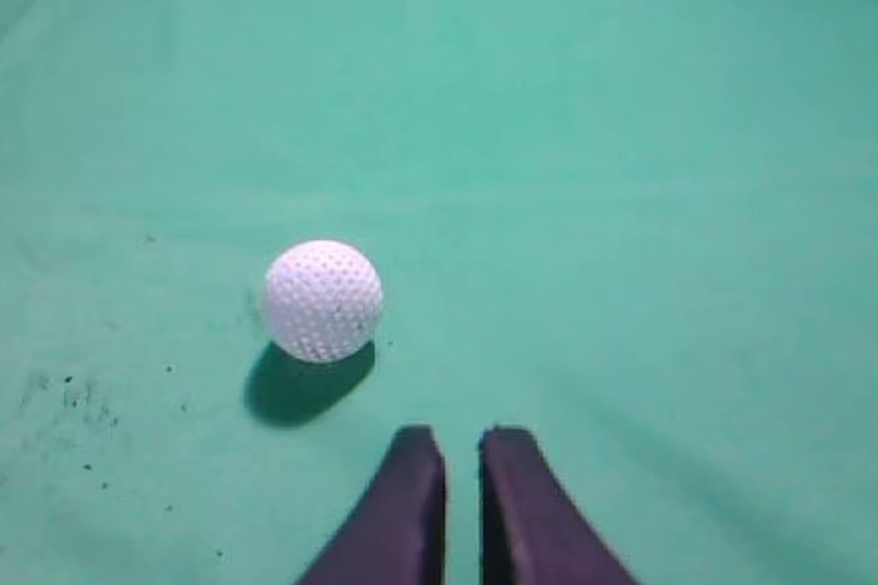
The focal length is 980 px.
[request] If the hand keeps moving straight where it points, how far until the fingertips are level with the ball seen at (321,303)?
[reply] 16.9 cm from the fingertips.
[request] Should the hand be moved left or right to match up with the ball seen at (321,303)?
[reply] Left, judging by the image.
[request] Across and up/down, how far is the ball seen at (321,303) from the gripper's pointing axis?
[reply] It's 3.8 cm to the left and 8.0 cm down.
